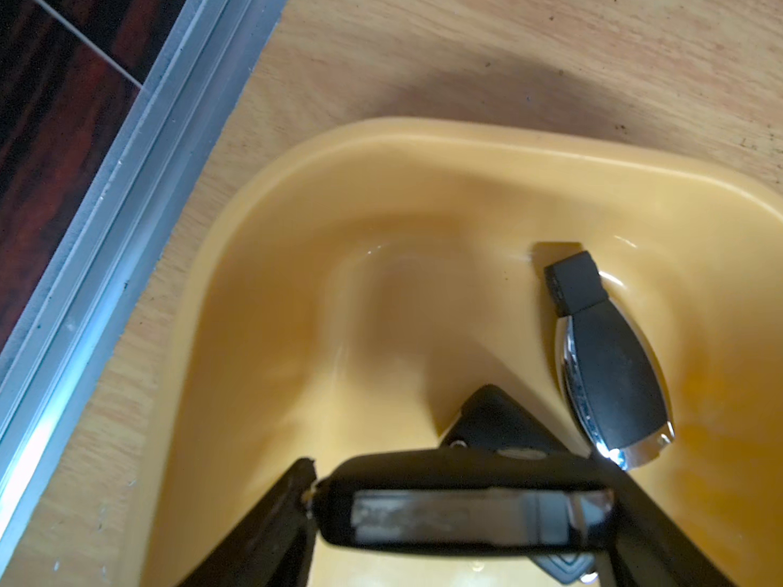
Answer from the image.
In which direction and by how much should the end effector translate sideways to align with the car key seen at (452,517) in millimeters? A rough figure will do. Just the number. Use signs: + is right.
1
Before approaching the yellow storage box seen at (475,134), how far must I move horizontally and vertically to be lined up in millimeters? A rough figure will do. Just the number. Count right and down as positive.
(8, -75)
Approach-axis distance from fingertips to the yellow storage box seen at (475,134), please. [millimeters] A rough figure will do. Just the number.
41
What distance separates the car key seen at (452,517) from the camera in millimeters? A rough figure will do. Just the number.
64
